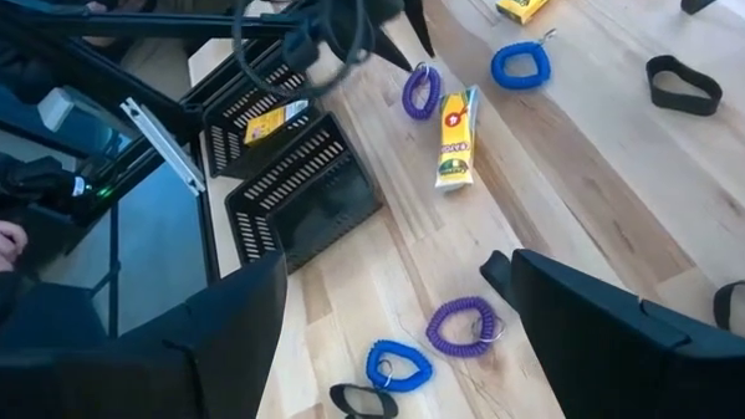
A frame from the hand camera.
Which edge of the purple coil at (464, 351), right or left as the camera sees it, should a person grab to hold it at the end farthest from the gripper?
right
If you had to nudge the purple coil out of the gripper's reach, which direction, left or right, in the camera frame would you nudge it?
right
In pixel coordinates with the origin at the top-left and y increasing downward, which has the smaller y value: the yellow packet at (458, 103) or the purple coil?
the yellow packet
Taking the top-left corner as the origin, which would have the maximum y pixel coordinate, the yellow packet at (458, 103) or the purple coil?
the purple coil
